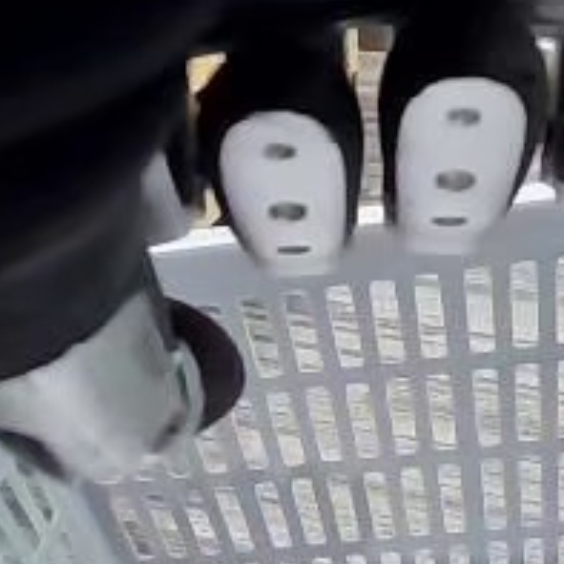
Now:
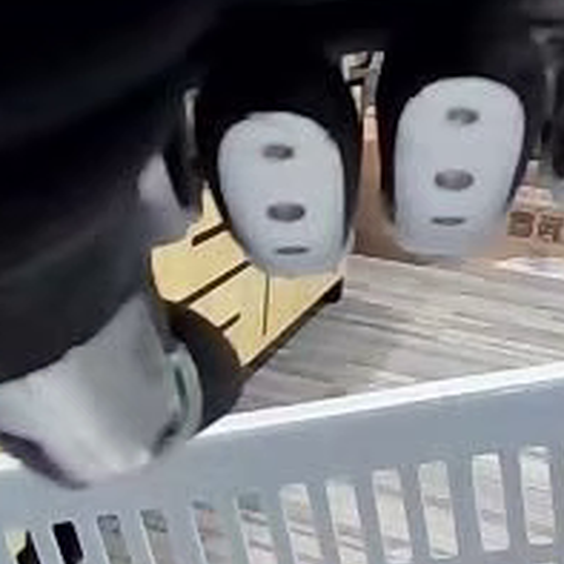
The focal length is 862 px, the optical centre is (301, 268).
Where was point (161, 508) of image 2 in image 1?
hidden
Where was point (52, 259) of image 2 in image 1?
on the gripper
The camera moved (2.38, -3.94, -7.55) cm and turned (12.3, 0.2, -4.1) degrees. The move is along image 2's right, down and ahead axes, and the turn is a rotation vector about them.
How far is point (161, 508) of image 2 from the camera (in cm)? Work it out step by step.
Match in image 1: hidden, so can't triangulate
Depth: about 27.0 cm
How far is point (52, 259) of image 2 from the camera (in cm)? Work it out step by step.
Match in image 1: it moves with the camera, so can't triangulate
Depth: about 6.8 cm
